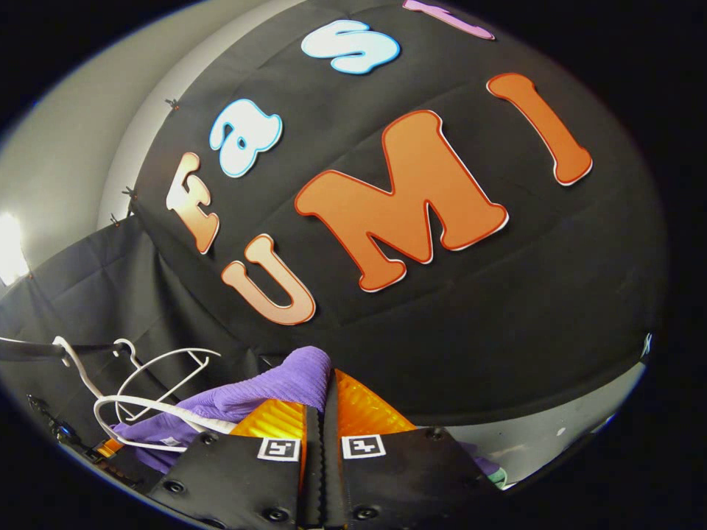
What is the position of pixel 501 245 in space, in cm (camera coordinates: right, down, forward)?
(31.6, -4.8, 42.9)

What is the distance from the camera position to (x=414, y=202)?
449mm

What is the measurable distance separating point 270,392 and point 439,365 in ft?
2.16

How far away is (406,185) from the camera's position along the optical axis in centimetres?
44.2

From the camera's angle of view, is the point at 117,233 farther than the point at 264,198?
Yes

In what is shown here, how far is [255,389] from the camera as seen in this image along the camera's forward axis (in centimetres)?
10.5

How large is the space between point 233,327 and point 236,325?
3.4 centimetres

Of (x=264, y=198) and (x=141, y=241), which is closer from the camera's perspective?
(x=264, y=198)

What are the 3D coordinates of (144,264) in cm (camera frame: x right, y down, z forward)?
(-97.4, -1.0, 78.9)

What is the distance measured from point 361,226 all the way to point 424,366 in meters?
0.50

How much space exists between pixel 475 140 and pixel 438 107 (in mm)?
102

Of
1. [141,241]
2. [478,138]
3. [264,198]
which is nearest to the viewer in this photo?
[478,138]

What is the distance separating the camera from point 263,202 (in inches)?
21.82

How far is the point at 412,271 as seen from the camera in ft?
1.70

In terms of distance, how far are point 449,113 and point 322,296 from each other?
0.59 meters

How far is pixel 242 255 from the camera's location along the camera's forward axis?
64.9cm

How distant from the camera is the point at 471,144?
36.3cm

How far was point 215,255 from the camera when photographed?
68.6cm

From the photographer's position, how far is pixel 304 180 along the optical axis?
19.70 inches

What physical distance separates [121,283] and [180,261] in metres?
0.38

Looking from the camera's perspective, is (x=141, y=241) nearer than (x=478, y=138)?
No

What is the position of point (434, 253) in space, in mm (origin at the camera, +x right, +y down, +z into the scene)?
(173, -28, 484)

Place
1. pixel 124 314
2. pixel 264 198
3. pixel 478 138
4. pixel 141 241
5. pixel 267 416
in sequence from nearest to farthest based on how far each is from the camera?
pixel 267 416
pixel 478 138
pixel 264 198
pixel 124 314
pixel 141 241
